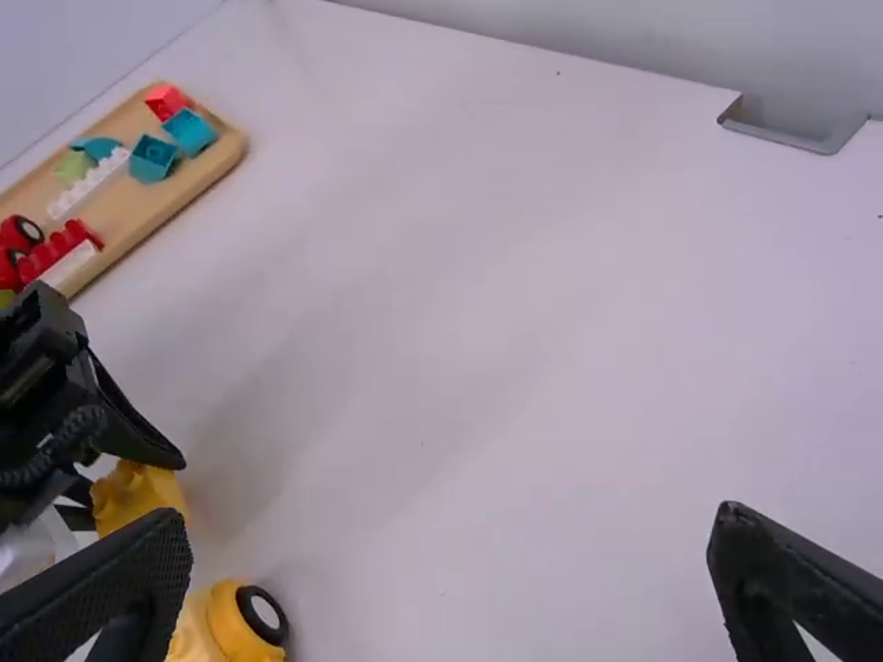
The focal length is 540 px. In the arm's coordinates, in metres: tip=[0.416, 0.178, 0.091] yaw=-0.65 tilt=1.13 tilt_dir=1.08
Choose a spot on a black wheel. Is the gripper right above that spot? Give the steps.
Black wheel: pixel (261, 614)
Where the gripper would land: (566, 641)
Error right in the image ~ -0.118 m
Error up in the image ~ 0.013 m
Image right, in the arm's axes = (cos(yaw), sin(yaw)) = (cos(-0.65), sin(-0.65)) = (0.796, -0.605)
Image up, in the arm's axes = (-sin(yaw), cos(yaw)) = (0.605, 0.796)
Move = error right * image right + error up * image up = -0.118 * (0.796, -0.605) + 0.013 * (0.605, 0.796) = (-0.086, 0.082) m
Target = tip + move = (0.416, 0.178) + (-0.086, 0.082) = (0.330, 0.260) m
Distance to move = sqrt((-0.086)**2 + 0.082**2) = 0.119 m
Lined up (within 0.02 m)? 0.119 >= 0.02, so no
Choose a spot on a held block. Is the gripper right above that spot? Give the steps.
Held block: pixel (138, 498)
Where the gripper would land: (566, 641)
Error right in the image ~ -0.183 m
Error up in the image ~ 0.062 m
Image right, in the arm's axes = (cos(yaw), sin(yaw)) = (cos(-0.65), sin(-0.65)) = (0.796, -0.605)
Image up, in the arm's axes = (-sin(yaw), cos(yaw)) = (0.605, 0.796)
Move = error right * image right + error up * image up = -0.183 * (0.796, -0.605) + 0.062 * (0.605, 0.796) = (-0.108, 0.160) m
Target = tip + move = (0.416, 0.178) + (-0.108, 0.160) = (0.308, 0.338) m
Distance to move = sqrt((-0.108)**2 + 0.160**2) = 0.193 m
Lined up (within 0.02 m)? 0.193 >= 0.02, so no
